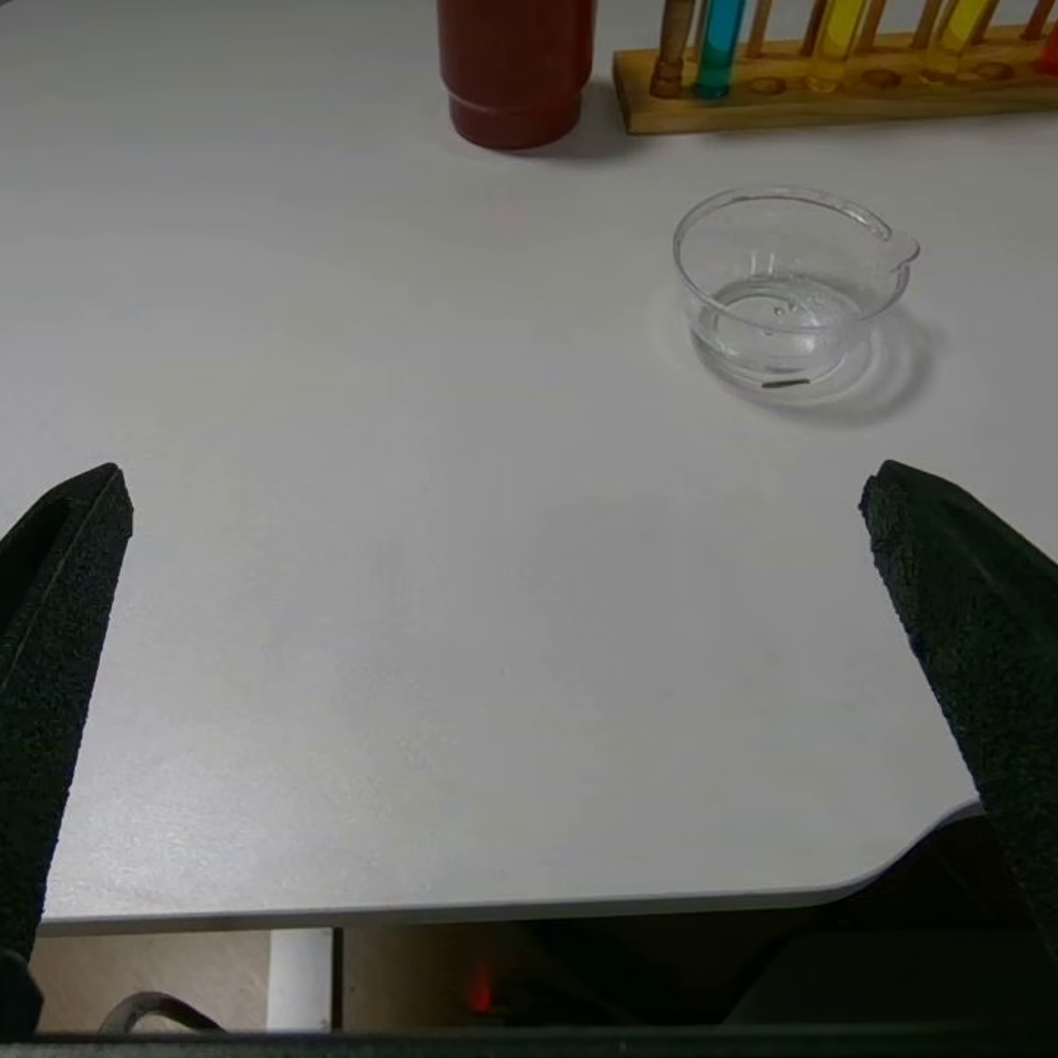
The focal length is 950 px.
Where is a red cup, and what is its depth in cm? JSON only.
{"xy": [532, 100], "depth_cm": 46.4}
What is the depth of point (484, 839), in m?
0.274
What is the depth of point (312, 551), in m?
0.340
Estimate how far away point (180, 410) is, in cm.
38.5
